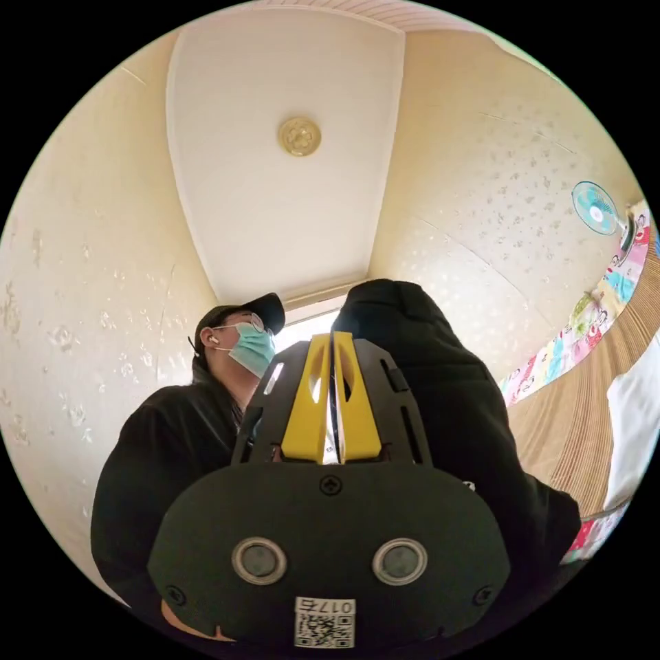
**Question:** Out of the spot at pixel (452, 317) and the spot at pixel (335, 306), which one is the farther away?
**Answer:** the spot at pixel (335, 306)

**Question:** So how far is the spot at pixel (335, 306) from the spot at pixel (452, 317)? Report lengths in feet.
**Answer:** 5.5 ft

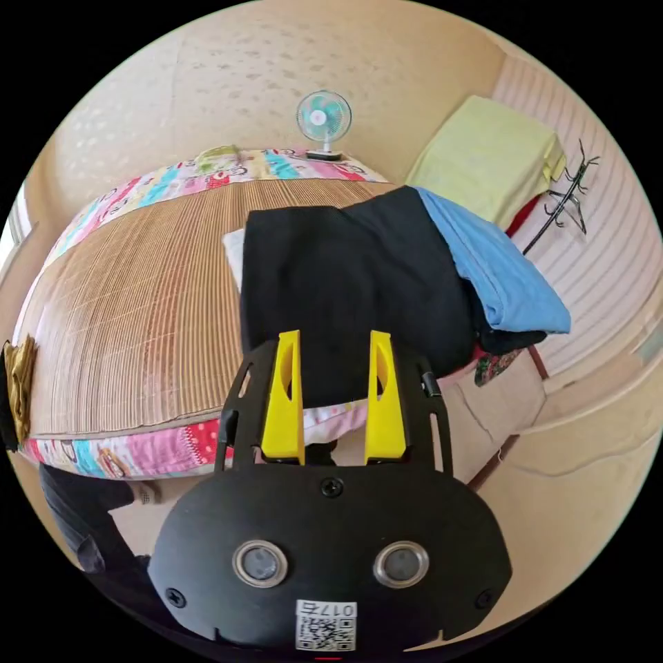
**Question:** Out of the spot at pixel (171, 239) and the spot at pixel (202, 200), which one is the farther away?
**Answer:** the spot at pixel (202, 200)

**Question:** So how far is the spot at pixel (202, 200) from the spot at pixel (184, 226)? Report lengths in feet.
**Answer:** 0.6 ft

